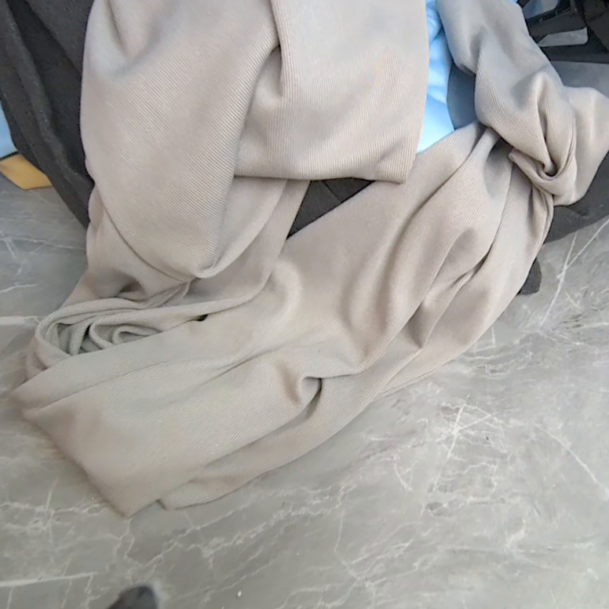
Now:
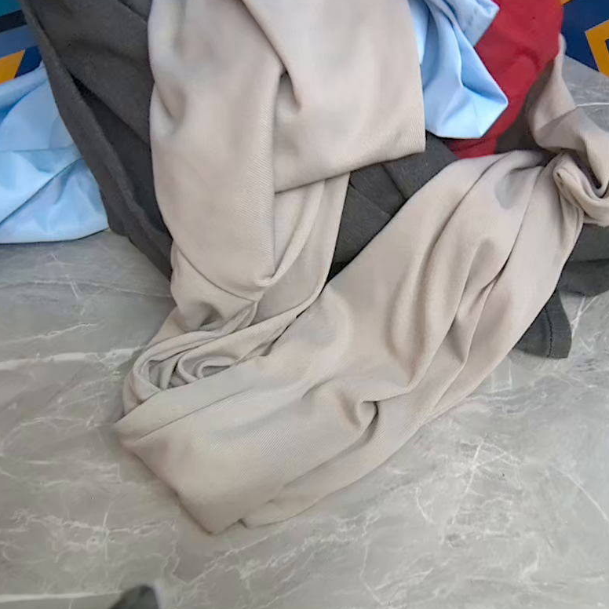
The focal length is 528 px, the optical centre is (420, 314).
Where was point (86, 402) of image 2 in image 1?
[25, 371]
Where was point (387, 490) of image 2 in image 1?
[362, 457]
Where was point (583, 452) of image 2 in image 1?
[571, 412]
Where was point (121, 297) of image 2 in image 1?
[63, 254]
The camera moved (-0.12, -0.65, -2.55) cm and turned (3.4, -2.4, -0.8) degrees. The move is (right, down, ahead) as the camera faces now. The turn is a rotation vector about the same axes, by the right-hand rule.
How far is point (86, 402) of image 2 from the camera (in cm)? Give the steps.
In image 1: (25, 371)
Lens distortion: small
With the camera's turn undone = (25, 371) rotated by (-3.4, 2.4, 0.8) degrees = (55, 395)
Parallax in x = 55 - 86 = -31 px
Pixels from centre = 55 - 420 = -365 px
Depth = (focal length * move right - pixels from centre * move ahead) / parallax = (528 * (-0.12) - (-365) * (-2.55)) / (-31) = (-63.36 - 930.75) / (-31) = -994.11 / (-31) = 32.1 cm
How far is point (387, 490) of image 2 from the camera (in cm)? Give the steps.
In image 1: (362, 457)
Lens distortion: small, but non-square pixels can throw off triangulation
Estimated depth: about 29.9 cm
